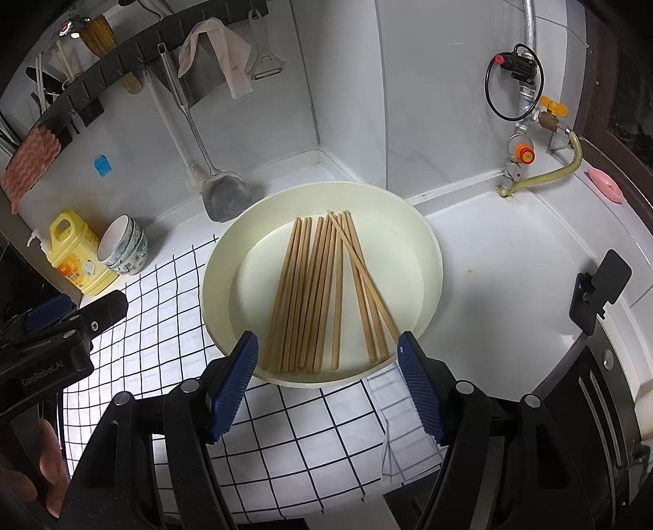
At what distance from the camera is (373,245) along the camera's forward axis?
0.350 metres

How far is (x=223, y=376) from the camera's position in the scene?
82 mm

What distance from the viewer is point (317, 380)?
0.823 feet

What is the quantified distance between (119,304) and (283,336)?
0.645 ft

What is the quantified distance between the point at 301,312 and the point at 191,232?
34.6 cm

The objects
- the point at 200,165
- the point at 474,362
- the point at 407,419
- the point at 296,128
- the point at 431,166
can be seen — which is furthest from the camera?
the point at 296,128

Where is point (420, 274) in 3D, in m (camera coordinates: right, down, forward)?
(0.121, -0.005, 0.312)

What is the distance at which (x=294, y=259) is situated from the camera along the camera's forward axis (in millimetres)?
353

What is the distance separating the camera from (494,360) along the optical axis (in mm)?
255

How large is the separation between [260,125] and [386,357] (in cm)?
47.9

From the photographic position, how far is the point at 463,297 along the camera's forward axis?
12.24 inches

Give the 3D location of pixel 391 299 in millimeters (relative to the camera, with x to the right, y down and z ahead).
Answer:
(78, 26, 300)

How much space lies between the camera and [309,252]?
1.185ft

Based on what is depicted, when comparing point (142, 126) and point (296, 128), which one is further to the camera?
point (296, 128)

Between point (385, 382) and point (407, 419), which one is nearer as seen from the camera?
point (407, 419)

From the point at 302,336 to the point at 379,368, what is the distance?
0.114 m

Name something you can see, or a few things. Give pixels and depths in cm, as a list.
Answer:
- round cream basin (220, 261): 32.6 cm

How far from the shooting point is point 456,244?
362 millimetres
